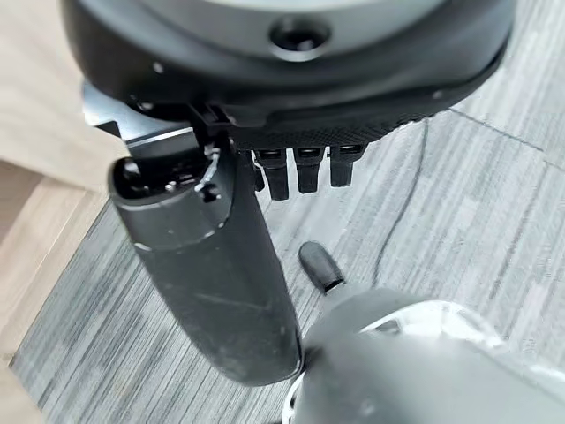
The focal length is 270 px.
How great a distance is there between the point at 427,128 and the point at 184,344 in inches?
27.68

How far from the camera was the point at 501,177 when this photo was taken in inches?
21.96

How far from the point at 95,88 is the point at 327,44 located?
0.047 m

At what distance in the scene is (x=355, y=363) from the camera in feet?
0.355

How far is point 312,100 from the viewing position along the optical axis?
50 millimetres

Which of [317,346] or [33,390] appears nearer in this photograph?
[317,346]

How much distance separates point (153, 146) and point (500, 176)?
2.299 ft

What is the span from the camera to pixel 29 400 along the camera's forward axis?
0.585 m

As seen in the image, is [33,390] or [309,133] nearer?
[309,133]

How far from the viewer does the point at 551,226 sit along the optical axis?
541 millimetres

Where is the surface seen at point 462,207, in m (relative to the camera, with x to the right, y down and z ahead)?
(0.375, -0.029, 0.554)

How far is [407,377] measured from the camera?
98 millimetres

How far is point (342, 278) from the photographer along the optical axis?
534 millimetres

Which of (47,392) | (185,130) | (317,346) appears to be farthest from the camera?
(47,392)

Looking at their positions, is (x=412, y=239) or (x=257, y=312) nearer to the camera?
(x=257, y=312)

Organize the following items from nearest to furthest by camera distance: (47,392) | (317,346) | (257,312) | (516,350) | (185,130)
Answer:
1. (185,130)
2. (257,312)
3. (317,346)
4. (516,350)
5. (47,392)

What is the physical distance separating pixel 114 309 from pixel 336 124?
68.6 centimetres

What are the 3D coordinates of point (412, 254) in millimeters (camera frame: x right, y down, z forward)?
(269, 69, 547)

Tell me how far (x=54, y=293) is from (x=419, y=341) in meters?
0.763

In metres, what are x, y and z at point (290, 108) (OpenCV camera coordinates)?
(0.002, -0.022, 0.052)

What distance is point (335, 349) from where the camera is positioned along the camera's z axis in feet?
0.392

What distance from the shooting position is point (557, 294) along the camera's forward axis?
1.721ft

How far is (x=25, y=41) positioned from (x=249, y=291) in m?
0.420
